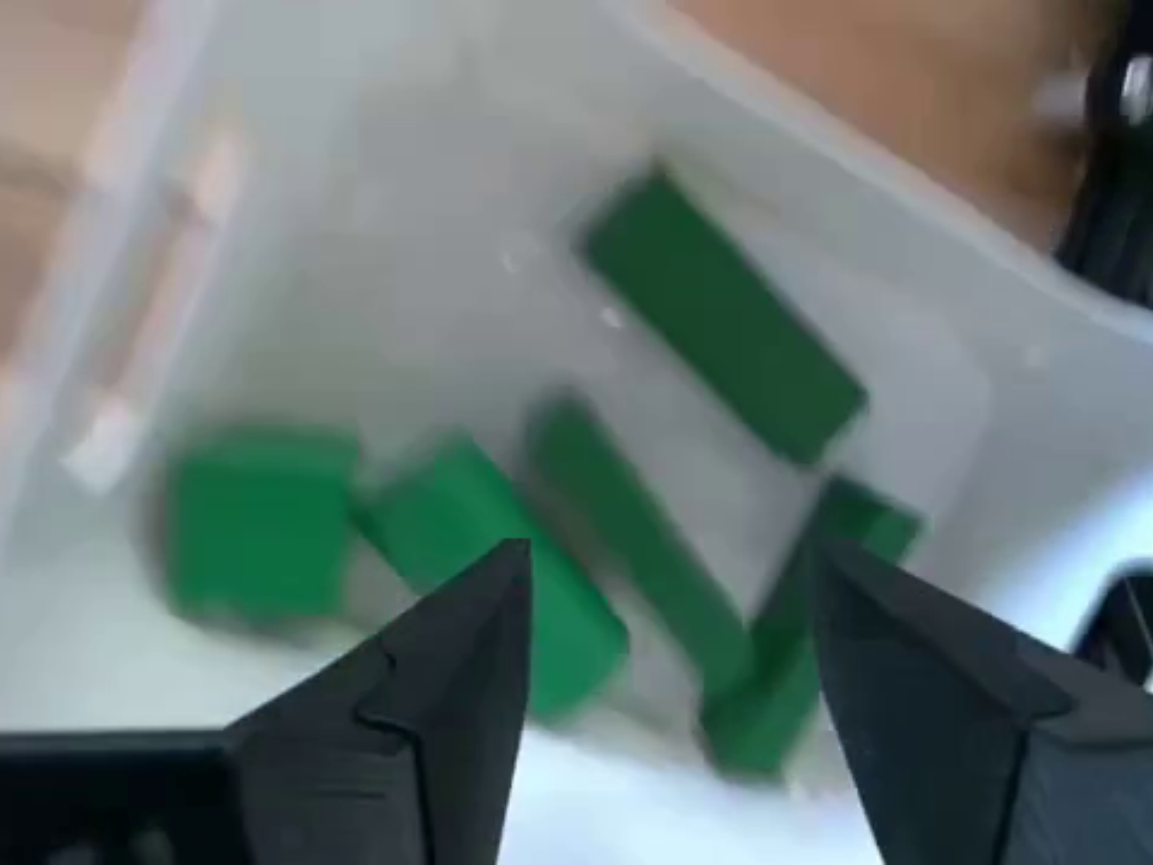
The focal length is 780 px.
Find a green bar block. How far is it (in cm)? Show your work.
Location: (654, 248)
Endpoints: (613, 203), (835, 433)
Apparent size = √((835 − 613)² + (433 − 203)²) = 320 px
Actual size ≈ 7.9 cm
Distance = focal length × actual size ÷ apparent size = 780 × 7.9 ÷ 320 = 19.3 cm
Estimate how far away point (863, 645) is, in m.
0.086
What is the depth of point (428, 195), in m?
0.172
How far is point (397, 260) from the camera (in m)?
0.173
